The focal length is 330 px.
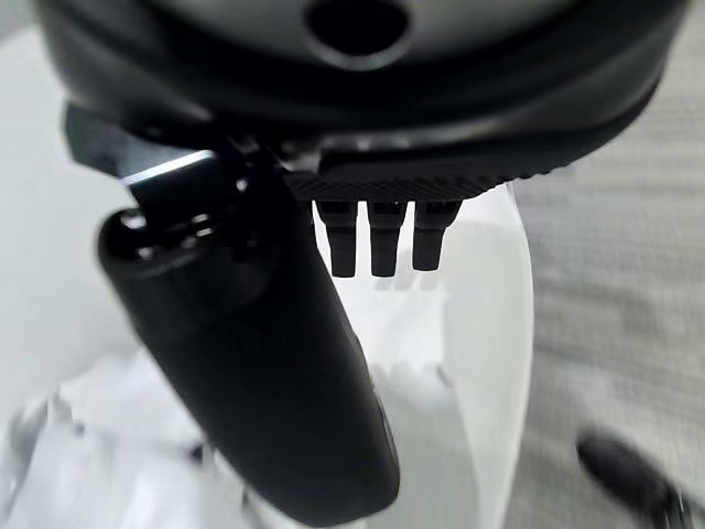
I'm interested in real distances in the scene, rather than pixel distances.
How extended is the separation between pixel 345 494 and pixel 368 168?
0.233 feet

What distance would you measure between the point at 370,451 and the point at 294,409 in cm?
2.5

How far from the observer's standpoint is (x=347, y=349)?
6.6cm

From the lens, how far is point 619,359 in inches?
22.73

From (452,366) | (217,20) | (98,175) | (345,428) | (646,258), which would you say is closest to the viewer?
(217,20)

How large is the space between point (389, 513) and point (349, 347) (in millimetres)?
237

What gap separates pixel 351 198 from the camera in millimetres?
85

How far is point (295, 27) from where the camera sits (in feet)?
0.145

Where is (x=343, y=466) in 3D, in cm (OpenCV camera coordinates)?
(-0.2, 4.1, 7.1)

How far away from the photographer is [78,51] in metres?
0.046

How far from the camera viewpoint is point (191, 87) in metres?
0.047

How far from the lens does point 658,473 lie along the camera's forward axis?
492mm

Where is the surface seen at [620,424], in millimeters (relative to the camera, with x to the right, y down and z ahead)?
(439, 243, 540)

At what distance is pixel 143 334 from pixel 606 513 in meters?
0.718

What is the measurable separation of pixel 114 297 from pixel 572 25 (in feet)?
1.924

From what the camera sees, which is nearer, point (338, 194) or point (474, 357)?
point (338, 194)

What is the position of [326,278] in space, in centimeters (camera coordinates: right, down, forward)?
(-0.5, 0.0, 6.2)

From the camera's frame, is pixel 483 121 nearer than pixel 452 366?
Yes

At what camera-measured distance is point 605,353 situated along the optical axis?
592 millimetres

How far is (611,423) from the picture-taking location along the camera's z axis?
0.546 meters

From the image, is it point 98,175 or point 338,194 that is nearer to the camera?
point 338,194

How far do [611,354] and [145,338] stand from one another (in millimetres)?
737

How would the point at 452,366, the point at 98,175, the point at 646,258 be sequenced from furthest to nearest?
the point at 646,258, the point at 98,175, the point at 452,366
